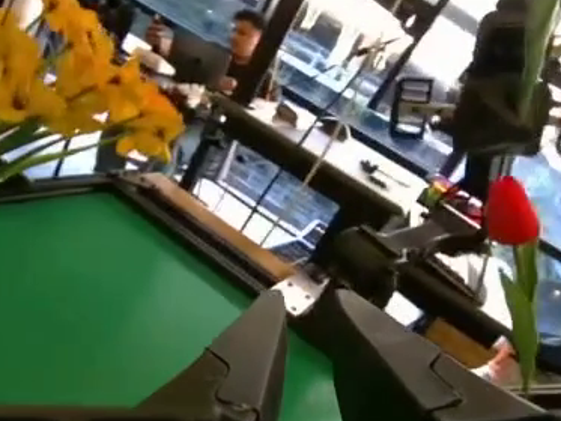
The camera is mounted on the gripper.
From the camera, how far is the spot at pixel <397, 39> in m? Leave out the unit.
0.96
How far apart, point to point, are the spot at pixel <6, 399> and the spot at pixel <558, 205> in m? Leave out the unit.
3.28
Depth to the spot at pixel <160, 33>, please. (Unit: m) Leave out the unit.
2.51
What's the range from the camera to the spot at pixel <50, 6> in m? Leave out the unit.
0.21
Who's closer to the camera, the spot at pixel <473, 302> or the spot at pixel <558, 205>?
spot at pixel <473, 302>
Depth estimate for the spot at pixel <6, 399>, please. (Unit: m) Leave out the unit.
0.33
